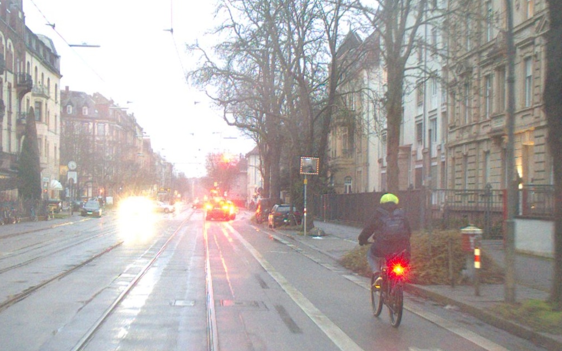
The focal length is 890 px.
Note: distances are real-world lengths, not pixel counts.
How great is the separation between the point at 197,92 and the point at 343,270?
130 ft

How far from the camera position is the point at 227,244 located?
31.4 meters

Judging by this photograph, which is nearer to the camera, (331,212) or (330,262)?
(330,262)

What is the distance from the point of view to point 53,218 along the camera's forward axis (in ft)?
221

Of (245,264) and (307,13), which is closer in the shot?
(245,264)

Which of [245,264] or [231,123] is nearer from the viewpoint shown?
[245,264]

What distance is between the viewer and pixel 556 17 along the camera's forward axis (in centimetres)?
1202

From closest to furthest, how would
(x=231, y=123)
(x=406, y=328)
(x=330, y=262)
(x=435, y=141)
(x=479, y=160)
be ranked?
(x=406, y=328), (x=330, y=262), (x=479, y=160), (x=435, y=141), (x=231, y=123)

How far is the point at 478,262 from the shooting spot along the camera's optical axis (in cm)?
1821

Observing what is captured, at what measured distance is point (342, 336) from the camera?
34.3 ft

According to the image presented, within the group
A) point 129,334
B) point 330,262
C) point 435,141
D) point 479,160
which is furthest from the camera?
point 435,141

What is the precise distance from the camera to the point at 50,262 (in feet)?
71.2

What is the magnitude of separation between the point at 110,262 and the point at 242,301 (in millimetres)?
9175

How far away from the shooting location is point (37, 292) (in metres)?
14.7

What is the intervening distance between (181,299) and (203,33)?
46647 millimetres

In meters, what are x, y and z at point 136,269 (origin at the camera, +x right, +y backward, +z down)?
(-3.20, -19.53, 1.98)

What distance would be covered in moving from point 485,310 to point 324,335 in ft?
11.8

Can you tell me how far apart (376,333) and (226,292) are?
4.80 m

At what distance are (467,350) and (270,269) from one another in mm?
11115

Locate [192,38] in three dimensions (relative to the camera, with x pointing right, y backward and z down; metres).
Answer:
(-5.79, -58.30, -8.52)

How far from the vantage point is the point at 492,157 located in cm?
4713

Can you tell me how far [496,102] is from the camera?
4581cm

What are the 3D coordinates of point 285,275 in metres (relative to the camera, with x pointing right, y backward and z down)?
(0.10, -19.27, 2.08)
